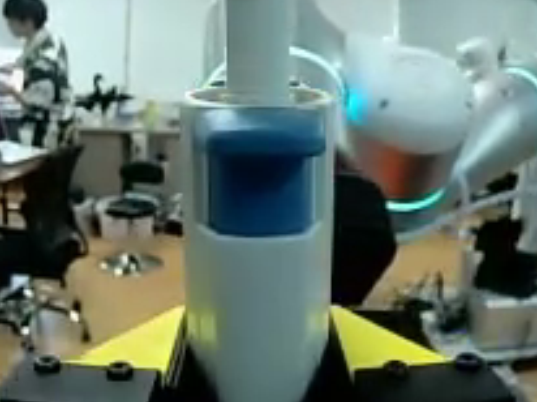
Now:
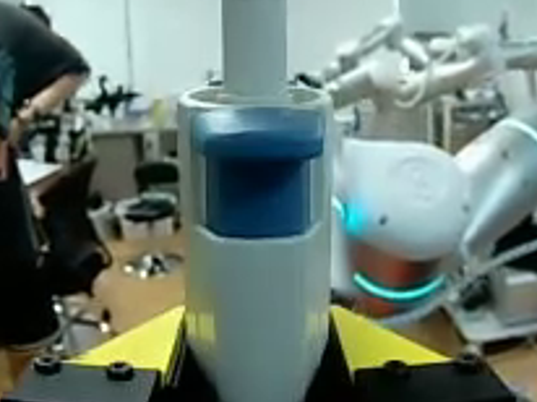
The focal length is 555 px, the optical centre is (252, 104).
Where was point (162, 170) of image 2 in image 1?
[148, 171]
